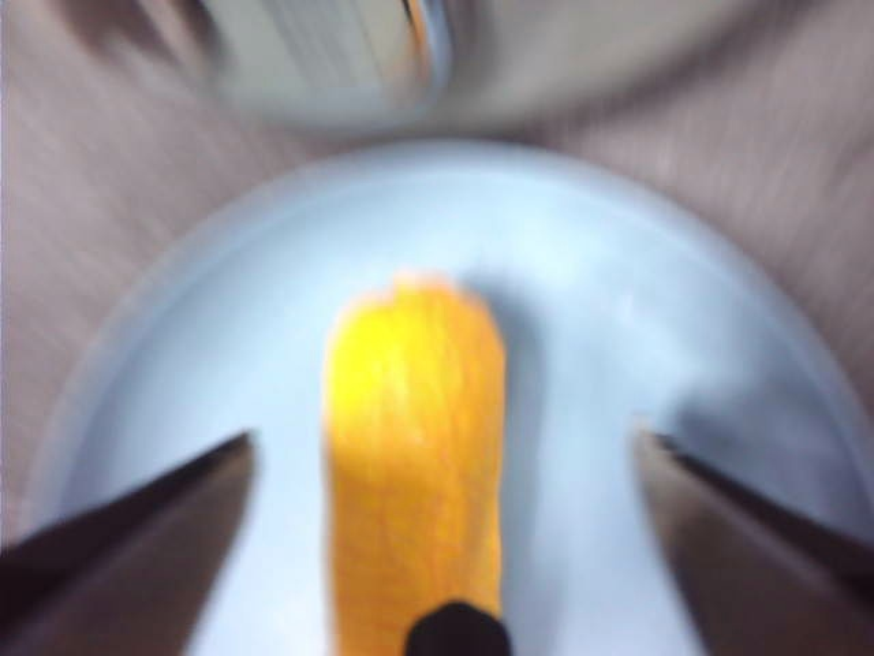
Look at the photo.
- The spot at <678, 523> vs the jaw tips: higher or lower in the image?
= lower
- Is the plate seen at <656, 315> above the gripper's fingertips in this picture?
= yes
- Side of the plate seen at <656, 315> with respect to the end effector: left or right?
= right
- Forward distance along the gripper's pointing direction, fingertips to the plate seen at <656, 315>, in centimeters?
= 2.7
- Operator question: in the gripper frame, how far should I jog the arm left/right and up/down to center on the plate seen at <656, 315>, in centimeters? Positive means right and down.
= [5.1, -2.0]
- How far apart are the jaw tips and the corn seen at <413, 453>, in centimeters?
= 1.5
